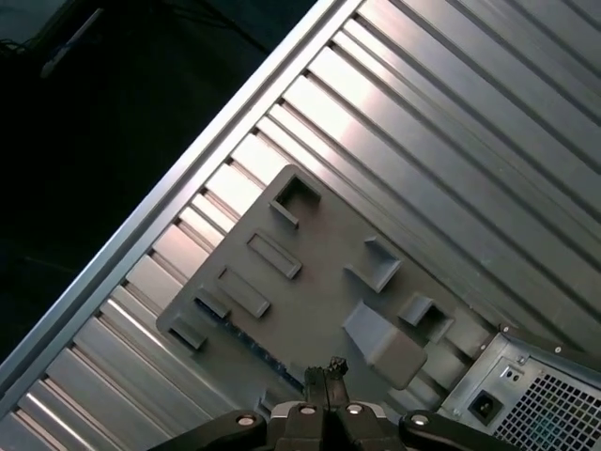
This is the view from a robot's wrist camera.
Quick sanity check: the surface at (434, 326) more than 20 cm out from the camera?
Yes.
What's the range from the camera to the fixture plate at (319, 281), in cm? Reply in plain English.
The distance between the lens and the fixture plate at (319, 281) is 36 cm.
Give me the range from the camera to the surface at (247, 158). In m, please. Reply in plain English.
The distance from the camera to the surface at (247, 158) is 0.37 m.
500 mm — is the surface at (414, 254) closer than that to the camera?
Yes.
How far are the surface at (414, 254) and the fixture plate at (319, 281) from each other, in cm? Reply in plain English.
The actual distance between the surface at (414, 254) and the fixture plate at (319, 281) is close to 10 cm.
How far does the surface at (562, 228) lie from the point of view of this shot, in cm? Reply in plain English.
Looking through the camera, the surface at (562, 228) is about 37 cm away.
